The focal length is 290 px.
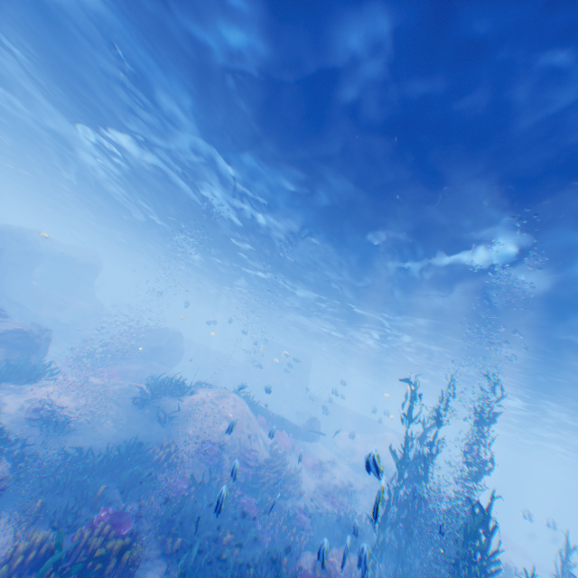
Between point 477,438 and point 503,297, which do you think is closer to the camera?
point 477,438

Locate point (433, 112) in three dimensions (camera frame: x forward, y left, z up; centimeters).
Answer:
(720, -359, 440)

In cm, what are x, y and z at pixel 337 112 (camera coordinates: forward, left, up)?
(829, -139, 506)

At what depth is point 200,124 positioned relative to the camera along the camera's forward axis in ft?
36.6

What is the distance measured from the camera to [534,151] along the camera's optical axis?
23.0 feet

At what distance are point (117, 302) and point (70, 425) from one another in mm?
42696

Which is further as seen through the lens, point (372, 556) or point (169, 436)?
point (169, 436)

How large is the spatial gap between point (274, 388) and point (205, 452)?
27.9m

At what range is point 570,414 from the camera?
74.1 feet

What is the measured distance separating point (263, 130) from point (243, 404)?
13.9 m

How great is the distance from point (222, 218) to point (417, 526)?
17.7 metres

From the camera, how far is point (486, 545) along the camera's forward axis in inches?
276

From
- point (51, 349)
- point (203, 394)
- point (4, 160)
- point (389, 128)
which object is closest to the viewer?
point (389, 128)

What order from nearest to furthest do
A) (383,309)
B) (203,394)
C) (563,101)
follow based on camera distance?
(563,101), (203,394), (383,309)

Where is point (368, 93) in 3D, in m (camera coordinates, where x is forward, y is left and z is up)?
(7.45, -2.06, 5.04)

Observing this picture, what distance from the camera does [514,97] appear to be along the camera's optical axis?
624cm

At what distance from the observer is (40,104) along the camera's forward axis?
49.0 ft

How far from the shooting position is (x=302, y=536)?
1122 cm

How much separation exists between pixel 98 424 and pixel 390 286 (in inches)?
609

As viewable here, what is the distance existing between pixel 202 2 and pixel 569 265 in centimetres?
1334

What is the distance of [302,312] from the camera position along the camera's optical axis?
29422 mm

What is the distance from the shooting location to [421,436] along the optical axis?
12617 millimetres
